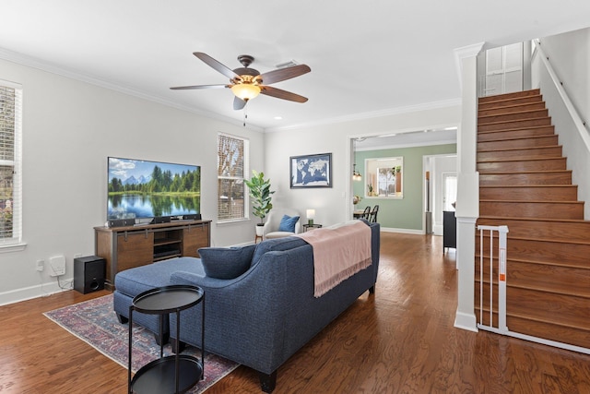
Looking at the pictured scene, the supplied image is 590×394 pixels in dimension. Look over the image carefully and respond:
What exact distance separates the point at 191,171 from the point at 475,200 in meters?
4.22

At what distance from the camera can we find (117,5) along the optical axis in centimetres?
235

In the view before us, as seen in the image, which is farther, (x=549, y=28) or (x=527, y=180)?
(x=527, y=180)

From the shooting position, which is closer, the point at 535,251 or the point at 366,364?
the point at 366,364

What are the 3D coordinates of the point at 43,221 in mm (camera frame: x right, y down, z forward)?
(-2945, 292, 3391)

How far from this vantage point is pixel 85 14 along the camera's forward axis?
97.4 inches

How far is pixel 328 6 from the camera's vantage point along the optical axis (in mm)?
2381

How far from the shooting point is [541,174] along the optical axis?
134 inches

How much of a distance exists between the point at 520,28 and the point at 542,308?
2.51 m

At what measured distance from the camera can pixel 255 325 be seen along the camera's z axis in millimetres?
1725

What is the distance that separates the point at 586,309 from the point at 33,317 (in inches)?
190

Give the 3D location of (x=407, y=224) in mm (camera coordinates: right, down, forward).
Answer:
(3276, 809, 8461)

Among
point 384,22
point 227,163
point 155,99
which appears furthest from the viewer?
point 227,163

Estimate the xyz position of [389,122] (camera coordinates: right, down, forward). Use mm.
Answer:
(1725, -1363, 5281)

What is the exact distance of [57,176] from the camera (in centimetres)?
350

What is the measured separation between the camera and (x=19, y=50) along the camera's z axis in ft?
10.2

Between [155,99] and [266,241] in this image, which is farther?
[155,99]

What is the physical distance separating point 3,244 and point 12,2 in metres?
2.38

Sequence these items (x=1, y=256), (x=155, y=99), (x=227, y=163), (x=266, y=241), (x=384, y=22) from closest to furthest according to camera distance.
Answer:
1. (x=266, y=241)
2. (x=384, y=22)
3. (x=1, y=256)
4. (x=155, y=99)
5. (x=227, y=163)

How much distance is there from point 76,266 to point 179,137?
95.2 inches

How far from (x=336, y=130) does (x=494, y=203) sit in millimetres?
3245

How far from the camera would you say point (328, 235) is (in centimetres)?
245

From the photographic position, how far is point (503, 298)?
2.46 m
